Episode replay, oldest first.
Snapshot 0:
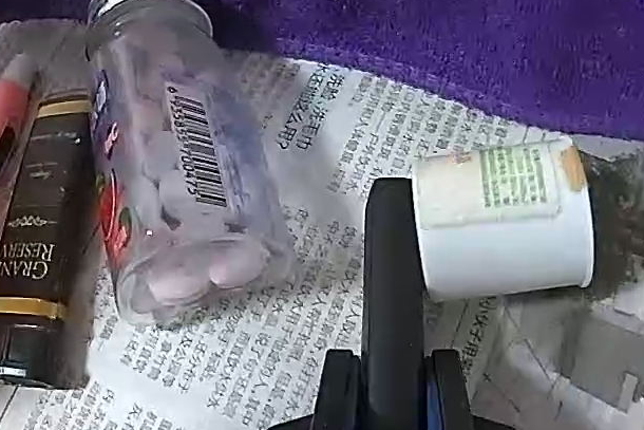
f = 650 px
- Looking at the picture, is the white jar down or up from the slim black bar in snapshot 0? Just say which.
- up
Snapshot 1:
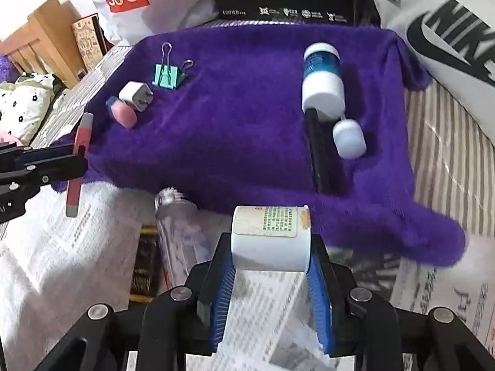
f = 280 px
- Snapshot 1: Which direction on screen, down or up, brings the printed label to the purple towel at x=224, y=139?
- up
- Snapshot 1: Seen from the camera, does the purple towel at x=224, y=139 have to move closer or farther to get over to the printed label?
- closer
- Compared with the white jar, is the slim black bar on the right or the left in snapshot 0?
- left
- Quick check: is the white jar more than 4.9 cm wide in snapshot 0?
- no
